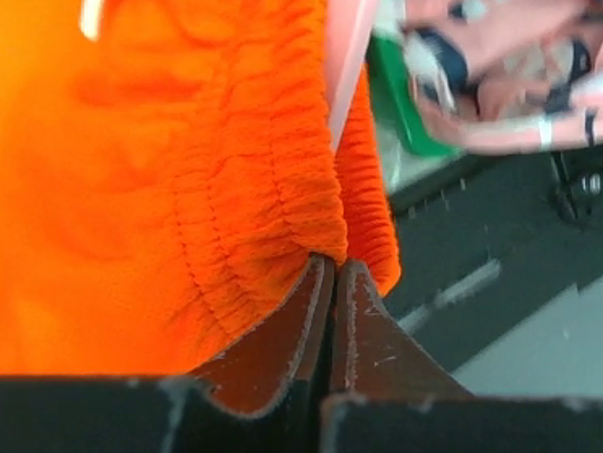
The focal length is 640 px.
So how far away from us is the point at column 315, row 351 in this picture, in m? Number only.
0.09
Who is nearer to the camera, the point at column 482, row 210 or the point at column 363, row 322?
point at column 363, row 322
Distance from camera: which is greater, the point at column 459, row 7 or the point at column 242, row 304?
point at column 459, row 7
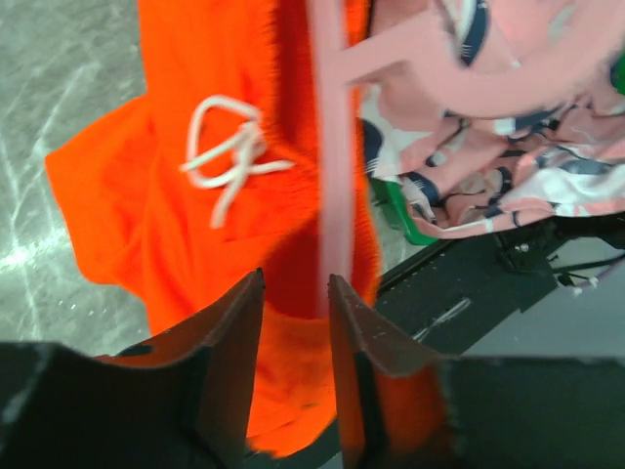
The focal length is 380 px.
So how far away from us is the point at column 174, row 333 in this picture, in m? Number only.
0.09
Who is nearer to the camera, the shorts at column 147, row 195 or the point at column 354, row 230?
point at column 354, row 230
Distance from camera: which is greater, the point at column 545, row 158 or the point at column 562, row 223?
point at column 562, row 223
